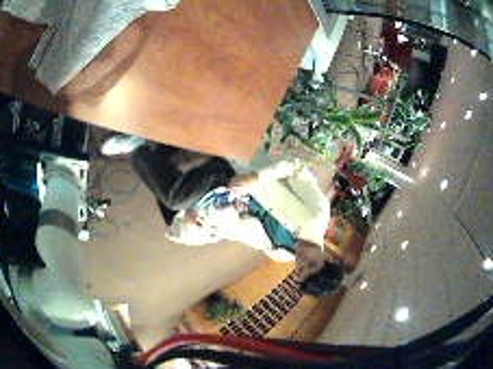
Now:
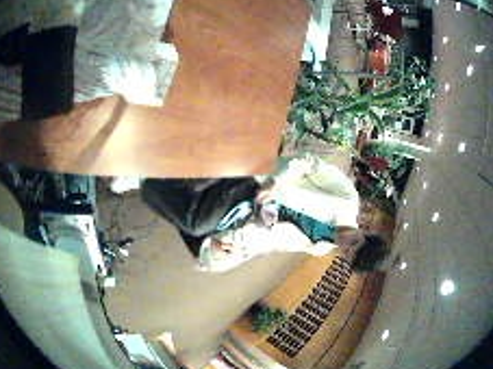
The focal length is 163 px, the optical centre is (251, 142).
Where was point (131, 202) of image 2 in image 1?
[117, 167]
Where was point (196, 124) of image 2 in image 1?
[194, 104]
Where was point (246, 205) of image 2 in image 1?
[222, 190]
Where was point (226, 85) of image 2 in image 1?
[225, 78]
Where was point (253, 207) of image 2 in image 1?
[228, 193]
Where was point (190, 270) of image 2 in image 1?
[158, 243]
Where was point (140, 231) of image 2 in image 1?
[119, 196]
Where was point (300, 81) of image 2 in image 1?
[295, 87]
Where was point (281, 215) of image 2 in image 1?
[250, 209]
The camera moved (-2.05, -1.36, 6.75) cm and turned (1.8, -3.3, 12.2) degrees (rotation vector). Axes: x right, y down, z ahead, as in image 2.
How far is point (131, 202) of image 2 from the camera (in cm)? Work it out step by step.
Same point in image 1: (117, 167)
Lens distortion: too large to triangulate
Depth by eye: about 88.1 cm
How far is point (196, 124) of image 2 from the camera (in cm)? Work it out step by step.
Same point in image 1: (194, 104)
Lens distortion: small
Corrected for the turn = (194, 104) rotated by (-1.8, 3.3, -12.2) degrees = (199, 122)
Shift in x = 199 - 196 = 3 px, too small to triangulate
Depth by eye: about 30.2 cm
